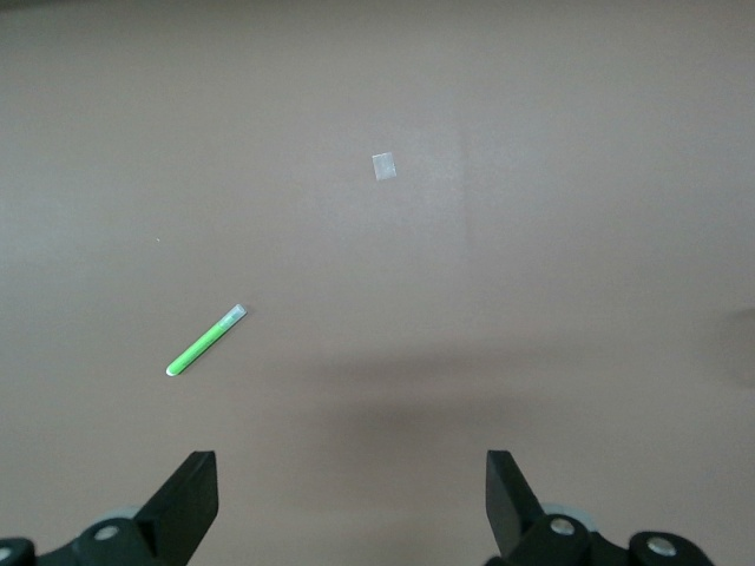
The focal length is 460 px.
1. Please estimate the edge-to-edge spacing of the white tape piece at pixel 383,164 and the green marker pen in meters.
0.233
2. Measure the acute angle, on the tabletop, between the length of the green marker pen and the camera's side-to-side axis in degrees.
41
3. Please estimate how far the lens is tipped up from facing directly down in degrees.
8
